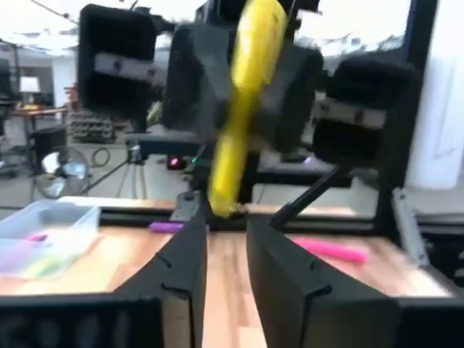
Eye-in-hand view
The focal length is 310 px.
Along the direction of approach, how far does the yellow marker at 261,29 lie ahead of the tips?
The yellow marker at 261,29: 0.029 m.

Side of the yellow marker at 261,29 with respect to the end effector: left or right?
Right.

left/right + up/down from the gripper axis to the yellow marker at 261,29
It's 0.012 m to the right and 0.067 m up.

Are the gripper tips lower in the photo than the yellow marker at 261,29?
Yes.

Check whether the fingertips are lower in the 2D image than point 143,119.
Yes.

